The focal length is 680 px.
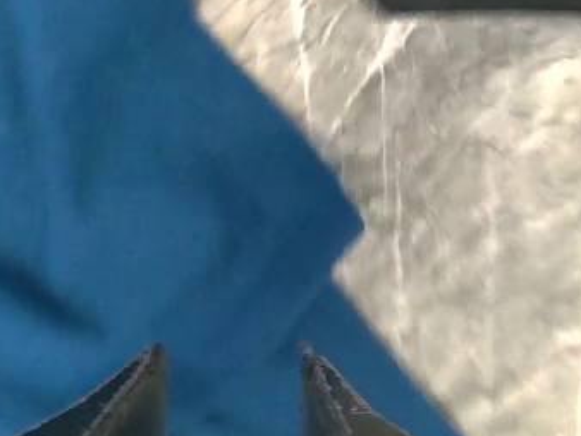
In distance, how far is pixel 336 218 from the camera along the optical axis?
230 millimetres

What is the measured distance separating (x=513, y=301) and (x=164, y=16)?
15.6cm

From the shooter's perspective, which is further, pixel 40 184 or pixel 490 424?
pixel 490 424

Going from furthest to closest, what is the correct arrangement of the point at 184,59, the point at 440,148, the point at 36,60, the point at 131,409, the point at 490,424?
the point at 490,424, the point at 440,148, the point at 184,59, the point at 36,60, the point at 131,409

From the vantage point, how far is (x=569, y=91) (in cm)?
23.7

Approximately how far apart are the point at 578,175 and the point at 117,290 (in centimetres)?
16.4

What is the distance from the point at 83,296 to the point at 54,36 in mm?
79

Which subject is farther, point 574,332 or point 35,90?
point 574,332

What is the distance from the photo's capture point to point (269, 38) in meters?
0.222

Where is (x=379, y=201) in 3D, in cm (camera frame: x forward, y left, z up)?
(23.7, -3.0, 0.5)

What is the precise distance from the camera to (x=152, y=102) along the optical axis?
20.9 centimetres

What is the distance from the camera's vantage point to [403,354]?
0.813ft

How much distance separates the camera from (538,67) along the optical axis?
235 millimetres

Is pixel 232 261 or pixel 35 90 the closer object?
pixel 35 90

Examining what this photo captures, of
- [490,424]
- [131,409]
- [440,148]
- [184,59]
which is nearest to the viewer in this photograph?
[131,409]

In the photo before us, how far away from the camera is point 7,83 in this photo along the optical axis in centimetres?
20.4

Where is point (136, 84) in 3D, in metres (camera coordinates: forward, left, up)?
(0.206, 0.047, 0.040)

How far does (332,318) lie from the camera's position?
237 millimetres

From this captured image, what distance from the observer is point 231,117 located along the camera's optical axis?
0.719 feet

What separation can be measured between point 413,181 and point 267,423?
10.1cm

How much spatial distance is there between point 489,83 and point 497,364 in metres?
0.103

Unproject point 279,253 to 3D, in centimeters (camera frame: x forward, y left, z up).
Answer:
(22.8, 0.4, -1.2)

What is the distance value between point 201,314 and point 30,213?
64mm
